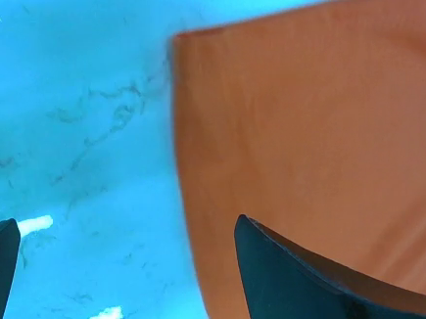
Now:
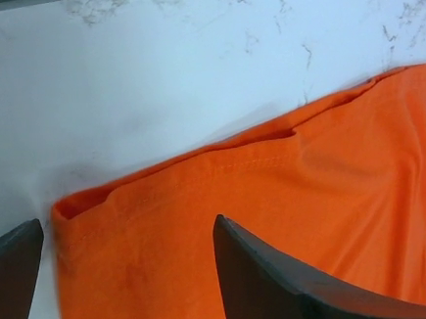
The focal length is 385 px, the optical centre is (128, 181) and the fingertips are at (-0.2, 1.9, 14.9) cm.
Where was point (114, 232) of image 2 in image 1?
[228, 70]
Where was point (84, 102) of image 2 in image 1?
out of view
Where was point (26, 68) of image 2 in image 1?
out of view
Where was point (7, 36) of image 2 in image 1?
out of view
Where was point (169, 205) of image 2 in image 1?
[285, 56]
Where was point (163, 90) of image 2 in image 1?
out of view
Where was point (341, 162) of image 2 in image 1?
out of view
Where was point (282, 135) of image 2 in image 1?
out of view
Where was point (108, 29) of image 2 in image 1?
out of view
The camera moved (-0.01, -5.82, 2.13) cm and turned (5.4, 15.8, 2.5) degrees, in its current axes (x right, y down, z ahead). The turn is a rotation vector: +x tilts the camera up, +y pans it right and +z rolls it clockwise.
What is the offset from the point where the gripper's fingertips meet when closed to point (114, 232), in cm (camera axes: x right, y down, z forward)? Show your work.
Same point in image 1: (228, 70)
Lens distortion: small
Without the rotation = (228, 70) rotated by (-5.4, -15.8, -2.5) degrees = (115, 110)
Disparity in y = 110 - 232 = -122 px
Pixels from centre = 110 - 181 = -71 px
Depth = (focal length * move down - pixels from centre * move ahead) / disparity = (385 * (-5.82) - (-71) * 2.13) / (-122) = (-2240.7 - (-151.23)) / (-122) = -2089.47 / (-122) = 17.1 cm
Right of the camera = (x - centre x) * depth / focal length = (114 - 128) * 17.1 / 385 = -0.6 cm
Down from the camera = (y - centre y) * depth / focal length = (232 - 181) * 17.1 / 385 = 2.3 cm
Offset = (right, down, depth) - fingertips = (-0.6, 2.3, 17.1) - (-0.2, 1.9, 14.9) = (-0.4, 0.4, 2.2) cm
Would the fingertips close on that exact spot? no
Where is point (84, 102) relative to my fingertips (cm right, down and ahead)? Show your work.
Same point in image 1: out of view, so can't triangulate
Estimated depth ~ 15.5 cm
Right of the camera = (x - centre x) * depth / focal length = (84 - 128) * 15.5 / 385 = -1.8 cm
Down from the camera = (y - centre y) * depth / focal length = (102 - 181) * 15.5 / 385 = -3.2 cm
Offset = (right, down, depth) - fingertips = (-1.8, -3.2, 15.5) - (-0.2, 1.9, 14.9) = (-1.6, -5.1, 0.6) cm
Would the fingertips close on that exact spot? no
